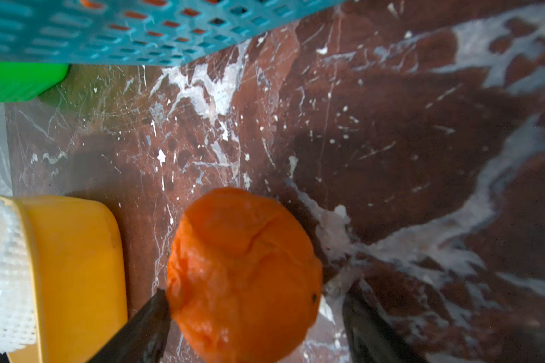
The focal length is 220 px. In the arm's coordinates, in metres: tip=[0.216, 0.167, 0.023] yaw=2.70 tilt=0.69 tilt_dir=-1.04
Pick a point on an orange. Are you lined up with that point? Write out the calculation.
Orange: pixel (245, 269)
Going straight down, the gripper lands at: (256, 297)
Gap right in the picture ≈ 0.004 m
Gap up in the picture ≈ 0.020 m
Picture right, in the arm's axes = (cos(yaw), sin(yaw)) = (cos(2.70), sin(2.70)) = (-0.904, 0.427)
Picture up, in the arm's axes = (-sin(yaw), cos(yaw)) = (-0.427, -0.904)
Move = gap right × picture right + gap up × picture up = 0.004 × (-0.904, 0.427) + 0.020 × (-0.427, -0.904) = (-0.012, -0.016) m
Goal = tip + move = (0.216, 0.167) + (-0.012, -0.016) = (0.204, 0.151) m
Length of the move = √((-0.012)² + (-0.016)²) = 0.02000 m
Lined up (within 0.02 m)? 0.02000 ≥ 0.02, so no
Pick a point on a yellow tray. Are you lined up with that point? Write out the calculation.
Yellow tray: pixel (70, 229)
Going straight down, the gripper lands at: (256, 297)
Gap right in the picture ≈ -0.169 m
Gap up in the picture ≈ -0.001 m
Picture right, in the arm's axes = (cos(yaw), sin(yaw)) = (cos(2.70), sin(2.70)) = (-0.904, 0.427)
Picture up, in the arm's axes = (-sin(yaw), cos(yaw)) = (-0.427, -0.904)
Move = gap right × picture right + gap up × picture up = -0.169 × (-0.904, 0.427) + (-0.001) × (-0.427, -0.904) = (0.153, -0.071) m
Goal = tip + move = (0.216, 0.167) + (0.153, -0.071) = (0.369, 0.096) m
Length of the move = √(0.153² + (-0.071)²) = 0.169 m
Lined up (within 0.02 m)? 0.169 ≥ 0.02, so no
